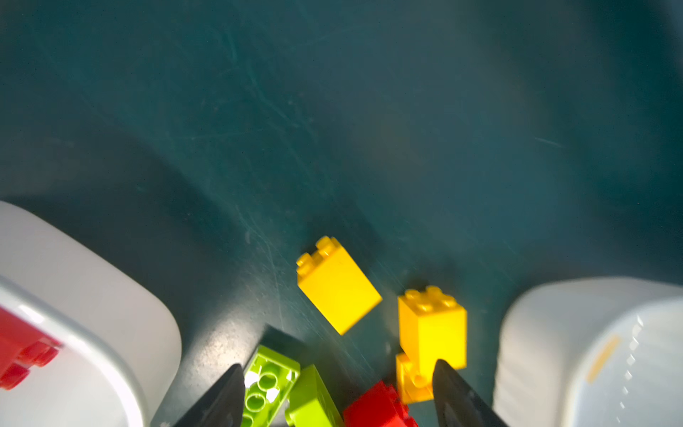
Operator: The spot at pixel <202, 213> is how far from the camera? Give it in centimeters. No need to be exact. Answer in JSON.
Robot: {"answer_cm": 15}
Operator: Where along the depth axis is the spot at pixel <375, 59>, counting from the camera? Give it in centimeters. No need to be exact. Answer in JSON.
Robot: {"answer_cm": 15}
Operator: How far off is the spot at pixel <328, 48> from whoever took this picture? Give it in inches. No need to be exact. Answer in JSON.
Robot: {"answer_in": 6}
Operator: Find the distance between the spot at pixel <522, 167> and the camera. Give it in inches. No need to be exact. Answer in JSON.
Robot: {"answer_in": 7}
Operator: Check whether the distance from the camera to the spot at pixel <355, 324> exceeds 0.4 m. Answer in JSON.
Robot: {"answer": false}
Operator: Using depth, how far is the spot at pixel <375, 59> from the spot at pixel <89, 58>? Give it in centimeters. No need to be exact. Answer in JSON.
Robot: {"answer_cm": 16}
